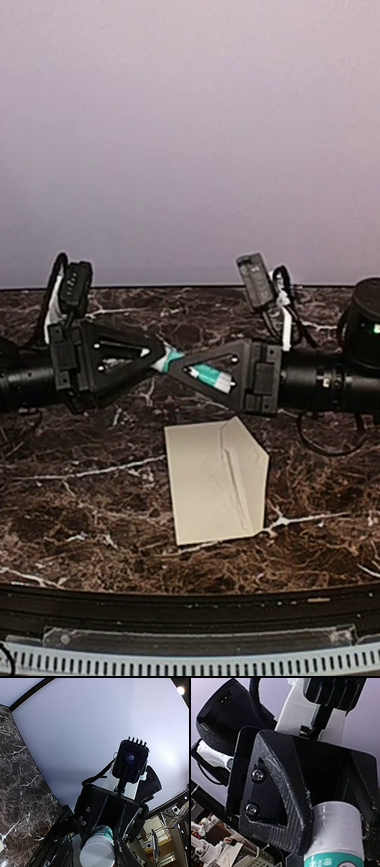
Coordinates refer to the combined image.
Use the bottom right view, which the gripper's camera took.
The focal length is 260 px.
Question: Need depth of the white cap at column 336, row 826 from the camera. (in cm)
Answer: about 9.5 cm

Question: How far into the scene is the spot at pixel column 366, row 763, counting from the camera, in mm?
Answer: about 153 mm

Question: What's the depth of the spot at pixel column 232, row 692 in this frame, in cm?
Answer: about 23.3 cm

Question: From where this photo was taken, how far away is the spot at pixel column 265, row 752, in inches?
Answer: about 5.4 in

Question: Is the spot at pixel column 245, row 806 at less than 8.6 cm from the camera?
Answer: no

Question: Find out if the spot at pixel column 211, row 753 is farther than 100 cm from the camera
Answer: no

